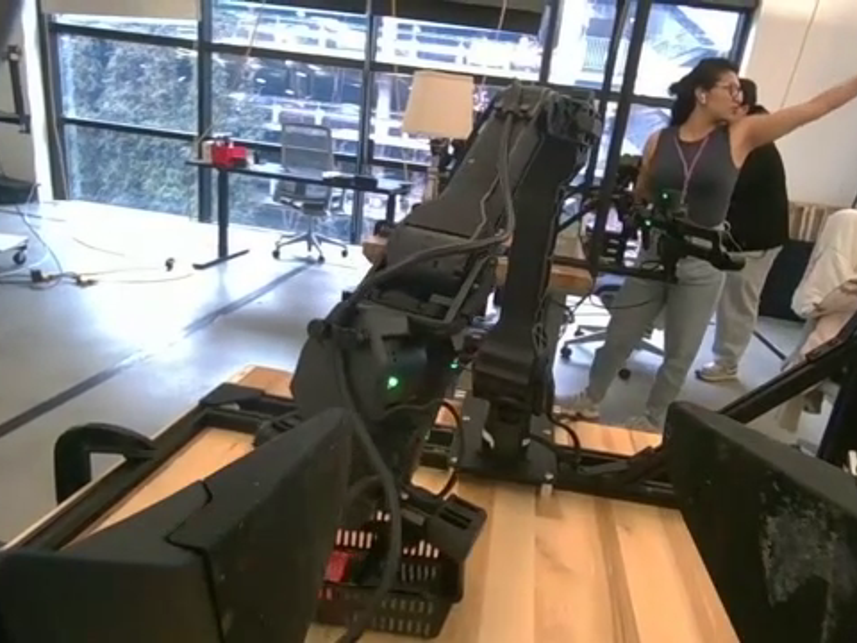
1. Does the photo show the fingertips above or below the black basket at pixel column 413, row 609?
above
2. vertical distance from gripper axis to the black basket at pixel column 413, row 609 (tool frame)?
down 11.4 inches
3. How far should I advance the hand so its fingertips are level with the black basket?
approximately 9.2 inches
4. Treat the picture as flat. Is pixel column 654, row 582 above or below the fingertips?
below
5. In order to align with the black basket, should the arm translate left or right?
left
